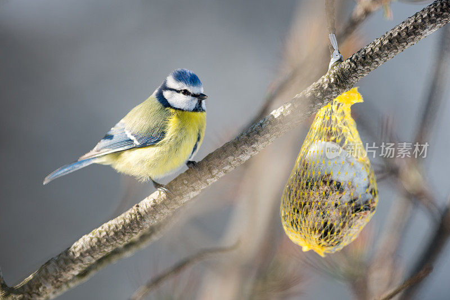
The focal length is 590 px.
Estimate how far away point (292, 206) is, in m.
0.332
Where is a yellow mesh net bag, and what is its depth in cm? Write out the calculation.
Pixel: (329, 182)
Edges: (318, 253), (345, 92)
Apparent span = √((345 - 318)² + (253 - 92)²) = 163 px
Physical span ≈ 9.1 cm
Depth = focal length · physical span / apparent span = 590 · 9.1 / 163 = 32.9 cm
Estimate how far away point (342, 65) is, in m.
0.280
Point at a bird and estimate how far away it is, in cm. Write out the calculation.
Pixel: (153, 133)
Edges: (43, 183), (206, 97)
Apparent span = √((206 - 43)² + (183 - 97)²) = 184 px
Physical span ≈ 11.9 cm
Depth = focal length · physical span / apparent span = 590 · 11.9 / 184 = 38.2 cm
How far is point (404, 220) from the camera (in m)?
0.322
